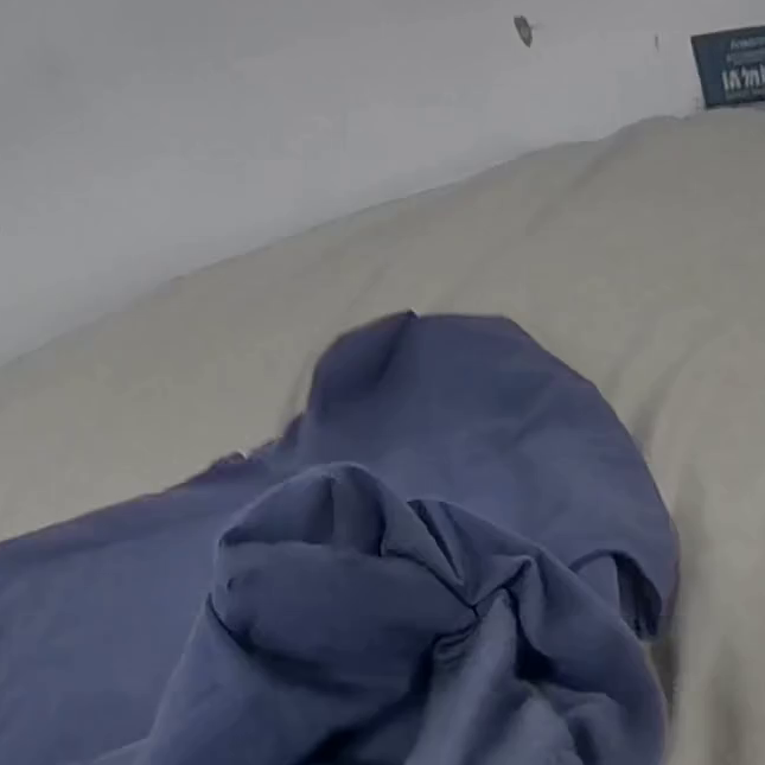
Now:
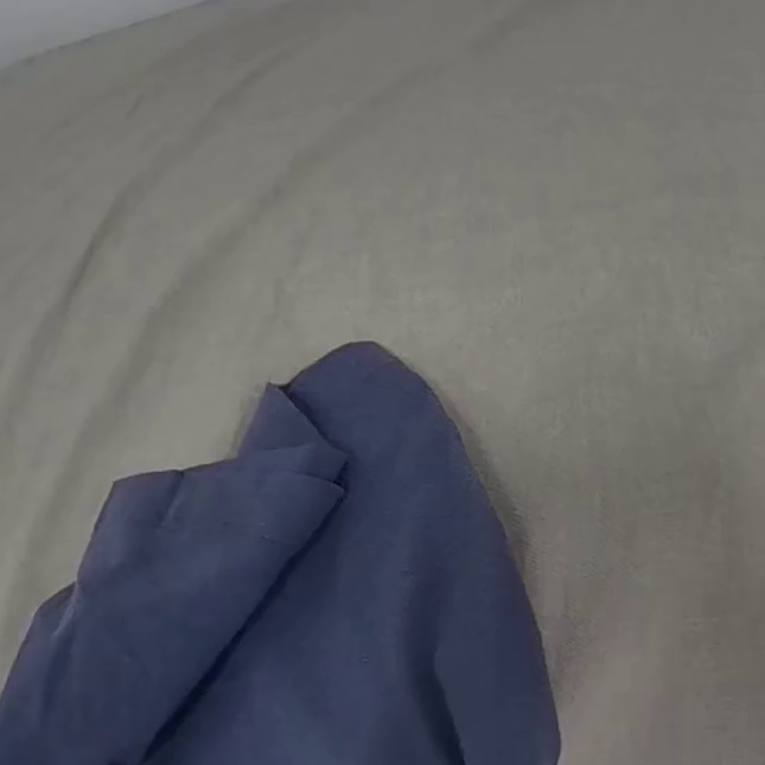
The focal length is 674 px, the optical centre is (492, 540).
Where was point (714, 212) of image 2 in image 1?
[685, 287]
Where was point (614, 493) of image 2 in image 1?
[636, 417]
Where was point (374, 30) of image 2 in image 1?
[458, 227]
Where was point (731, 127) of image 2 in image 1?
[697, 239]
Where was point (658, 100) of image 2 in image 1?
[651, 235]
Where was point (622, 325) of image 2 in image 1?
[634, 350]
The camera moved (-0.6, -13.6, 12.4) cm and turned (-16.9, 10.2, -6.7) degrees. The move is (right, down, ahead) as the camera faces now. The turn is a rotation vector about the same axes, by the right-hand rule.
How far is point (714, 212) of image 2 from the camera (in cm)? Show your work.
Same point in image 1: (685, 287)
Lens distortion: too large to triangulate
Depth ≈ 23.6 cm
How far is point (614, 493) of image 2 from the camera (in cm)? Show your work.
Same point in image 1: (636, 417)
Lens distortion: small
Corrected for the turn = (636, 417) rotated by (16.9, -10.2, 6.7) degrees = (548, 212)
Parallax in y = 212 − 493 = -281 px
Pixels from centre = 212 − 540 = -328 px
Depth = (focal length × move down − pixels from centre × move ahead) / parallax = (674 × (-13.6) − (-328) × 12.4) / (-281) = (-9166.4 − (-4067.2)) / (-281) = -5099.2 / (-281) = 18.1 cm
